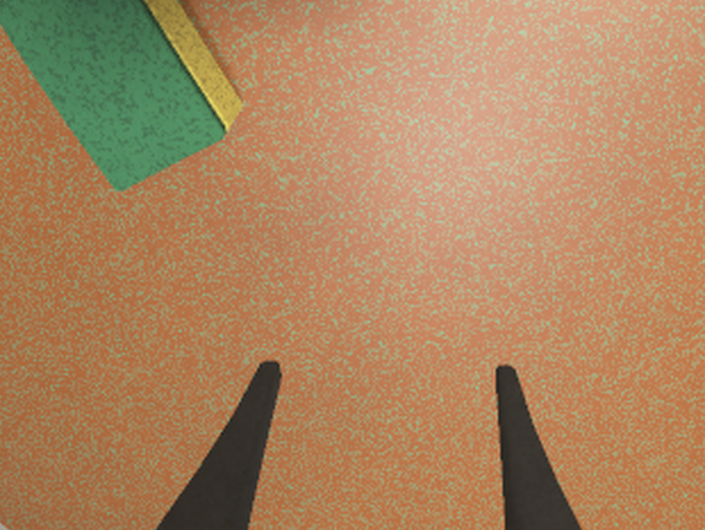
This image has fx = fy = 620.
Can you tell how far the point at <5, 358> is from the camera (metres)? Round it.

0.47 meters or so.

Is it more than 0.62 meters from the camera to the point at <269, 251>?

no

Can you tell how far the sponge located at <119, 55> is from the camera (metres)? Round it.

It's roughly 0.25 meters from the lens.

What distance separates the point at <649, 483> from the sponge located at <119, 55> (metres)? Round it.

Approximately 0.52 meters.

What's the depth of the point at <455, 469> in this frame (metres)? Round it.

About 0.48 meters from the camera.

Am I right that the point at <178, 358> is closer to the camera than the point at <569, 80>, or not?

no

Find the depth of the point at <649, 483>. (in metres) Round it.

0.49 meters from the camera.

